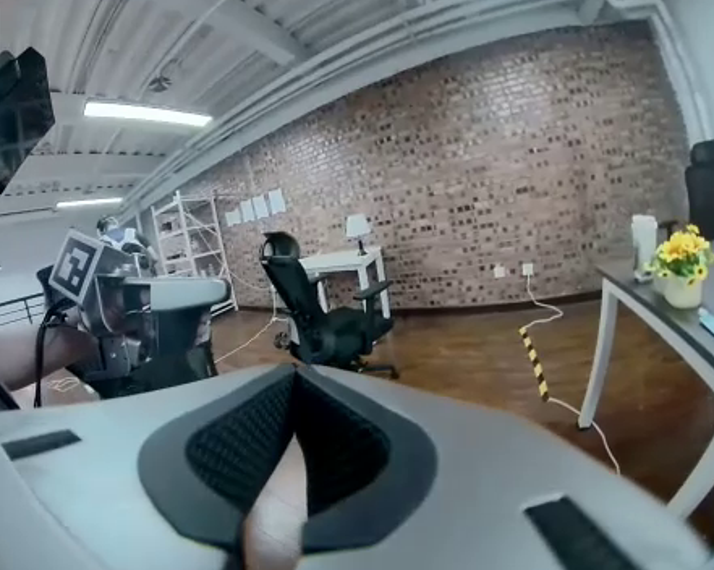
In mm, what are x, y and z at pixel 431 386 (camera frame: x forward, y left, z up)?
(1557, -481, -640)

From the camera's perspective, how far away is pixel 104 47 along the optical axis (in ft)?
2.084

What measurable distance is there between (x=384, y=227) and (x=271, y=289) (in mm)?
1756

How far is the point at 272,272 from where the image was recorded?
3.857 feet

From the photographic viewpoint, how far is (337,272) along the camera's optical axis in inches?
106.05

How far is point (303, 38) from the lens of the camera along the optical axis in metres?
1.543

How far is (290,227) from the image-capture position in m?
2.723

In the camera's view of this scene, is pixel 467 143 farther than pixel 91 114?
Yes

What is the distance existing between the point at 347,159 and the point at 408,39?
1.233m

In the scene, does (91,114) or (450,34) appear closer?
(91,114)

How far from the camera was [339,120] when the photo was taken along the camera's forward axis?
2.103 m

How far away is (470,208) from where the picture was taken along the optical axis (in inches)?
80.05

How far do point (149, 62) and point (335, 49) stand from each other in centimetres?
169.8

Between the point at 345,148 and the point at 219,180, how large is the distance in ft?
6.667

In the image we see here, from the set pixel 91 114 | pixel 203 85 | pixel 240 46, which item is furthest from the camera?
pixel 203 85

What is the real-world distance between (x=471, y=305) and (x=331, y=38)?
2.927 m

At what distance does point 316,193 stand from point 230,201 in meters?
1.440

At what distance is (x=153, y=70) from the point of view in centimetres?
115.8

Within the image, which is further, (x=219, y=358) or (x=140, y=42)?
(x=219, y=358)

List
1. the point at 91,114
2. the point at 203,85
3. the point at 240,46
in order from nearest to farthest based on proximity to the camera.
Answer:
the point at 91,114 → the point at 240,46 → the point at 203,85

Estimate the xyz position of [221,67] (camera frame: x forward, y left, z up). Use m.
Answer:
(1.551, 1.252, 2.153)

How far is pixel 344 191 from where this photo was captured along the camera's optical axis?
2.361m

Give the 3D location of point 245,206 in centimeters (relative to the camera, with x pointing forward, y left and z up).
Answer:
(288.0, 147.3, 103.4)
